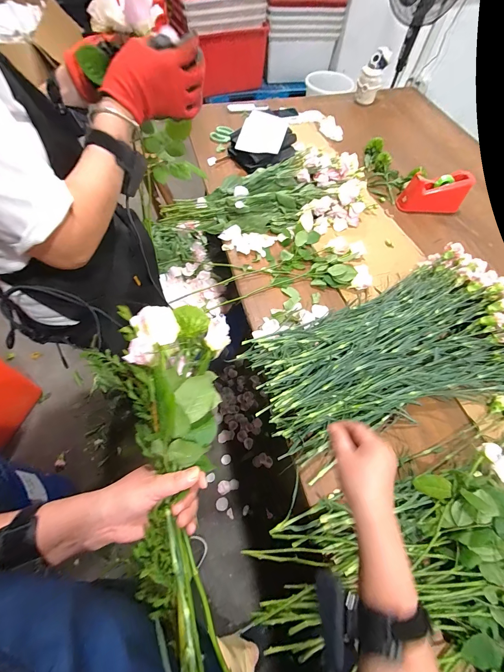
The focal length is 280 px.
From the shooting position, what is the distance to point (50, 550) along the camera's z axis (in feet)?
0.98

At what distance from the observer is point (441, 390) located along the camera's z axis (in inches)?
23.30

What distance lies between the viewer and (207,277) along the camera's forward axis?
1.05m

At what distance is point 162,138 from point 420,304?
0.68 meters

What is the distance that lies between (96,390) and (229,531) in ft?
2.94

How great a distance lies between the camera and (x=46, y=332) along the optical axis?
0.60m

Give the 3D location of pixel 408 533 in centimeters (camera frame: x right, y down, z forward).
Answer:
(27.1, 34.2, 48.8)

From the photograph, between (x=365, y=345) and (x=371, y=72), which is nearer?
(x=365, y=345)

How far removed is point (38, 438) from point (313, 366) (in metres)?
1.38

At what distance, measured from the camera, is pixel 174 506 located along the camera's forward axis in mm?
322

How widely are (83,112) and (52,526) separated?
0.67 m

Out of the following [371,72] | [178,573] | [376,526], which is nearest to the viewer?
[376,526]

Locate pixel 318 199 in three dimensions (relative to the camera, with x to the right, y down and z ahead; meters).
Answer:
(0.208, -0.426, 0.879)

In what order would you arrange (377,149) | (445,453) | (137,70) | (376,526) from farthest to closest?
(377,149) > (445,453) > (137,70) > (376,526)

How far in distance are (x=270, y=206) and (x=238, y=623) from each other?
58.63 inches

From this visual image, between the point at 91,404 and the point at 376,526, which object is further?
the point at 91,404

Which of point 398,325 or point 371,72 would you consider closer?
point 398,325

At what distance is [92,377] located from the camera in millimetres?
1430

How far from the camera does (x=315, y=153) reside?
108.5 cm

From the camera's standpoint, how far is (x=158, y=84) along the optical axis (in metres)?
0.41

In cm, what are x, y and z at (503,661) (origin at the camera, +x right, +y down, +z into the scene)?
(36.7, 47.4, 41.1)

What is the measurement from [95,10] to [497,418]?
106.6 centimetres

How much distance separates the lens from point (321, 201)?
88.1 centimetres
